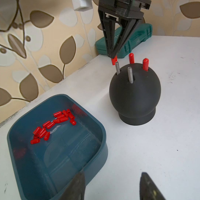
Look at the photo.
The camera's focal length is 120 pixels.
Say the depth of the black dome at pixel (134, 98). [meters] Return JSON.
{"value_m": 0.239}
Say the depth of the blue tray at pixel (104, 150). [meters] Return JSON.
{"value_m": 0.225}
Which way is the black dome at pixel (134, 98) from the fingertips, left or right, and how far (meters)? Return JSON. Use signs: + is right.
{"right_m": 0.044}
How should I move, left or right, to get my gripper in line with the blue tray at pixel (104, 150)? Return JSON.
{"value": "left"}
